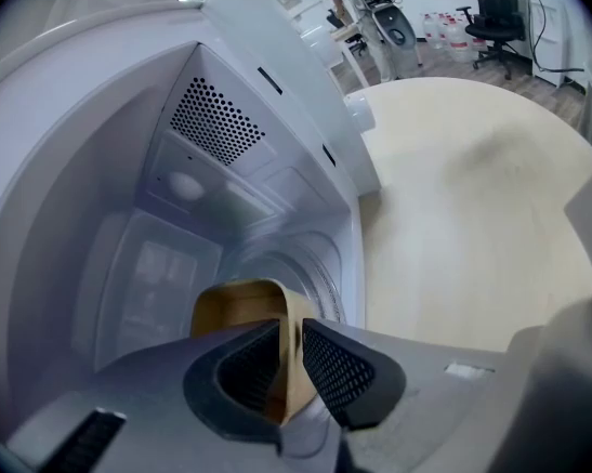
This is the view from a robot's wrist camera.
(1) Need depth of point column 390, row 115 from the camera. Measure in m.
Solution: Roughly 0.251 m.
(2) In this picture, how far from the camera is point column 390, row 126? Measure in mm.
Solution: Roughly 243 mm.
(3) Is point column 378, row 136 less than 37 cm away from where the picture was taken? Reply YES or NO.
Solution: YES
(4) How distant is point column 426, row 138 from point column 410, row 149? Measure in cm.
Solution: It comes to 3.5 cm.
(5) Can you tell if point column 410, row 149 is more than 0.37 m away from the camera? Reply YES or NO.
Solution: NO
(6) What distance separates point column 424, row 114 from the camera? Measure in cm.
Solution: Point column 424, row 114 sits about 20.3 cm away.
